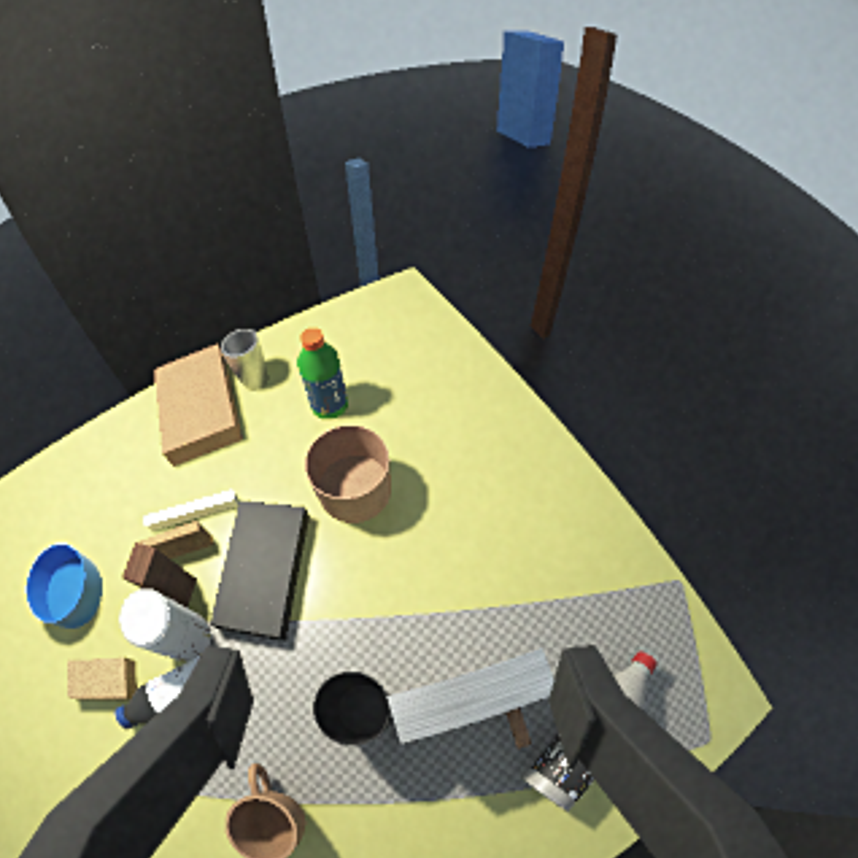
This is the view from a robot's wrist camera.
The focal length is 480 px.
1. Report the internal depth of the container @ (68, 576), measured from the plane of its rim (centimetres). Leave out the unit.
4.7
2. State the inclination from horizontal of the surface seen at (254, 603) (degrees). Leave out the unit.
0
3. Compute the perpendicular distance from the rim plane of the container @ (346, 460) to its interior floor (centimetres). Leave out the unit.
7.2
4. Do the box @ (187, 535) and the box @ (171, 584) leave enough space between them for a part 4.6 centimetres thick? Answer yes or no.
No
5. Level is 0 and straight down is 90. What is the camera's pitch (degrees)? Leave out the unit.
56
